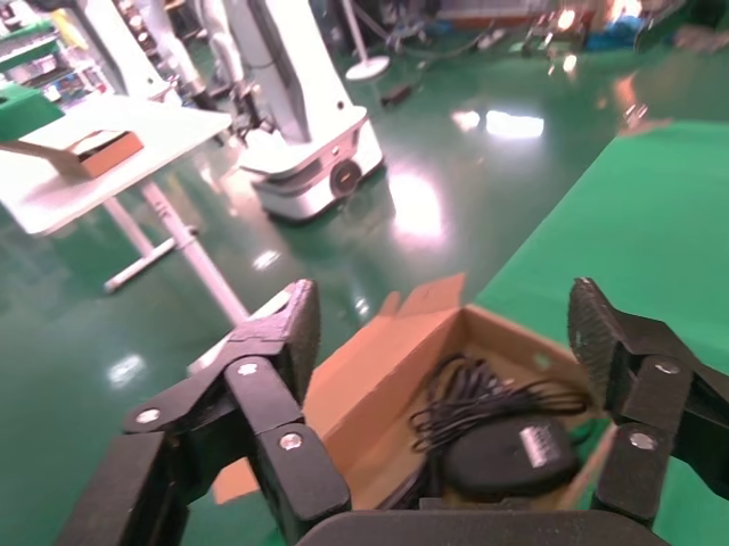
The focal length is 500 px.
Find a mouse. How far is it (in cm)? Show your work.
Pixel: (507, 456)
Edges: (444, 464), (576, 451)
Apparent span = sqrt((576 - 444)^2 + (464 - 451)^2) = 133 px
True span: about 10.5 cm
Depth = focal length * true span / apparent span = 500 * 10.5 / 133 = 39.5 cm
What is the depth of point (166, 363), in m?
1.77
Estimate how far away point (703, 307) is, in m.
0.47
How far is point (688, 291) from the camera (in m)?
0.48
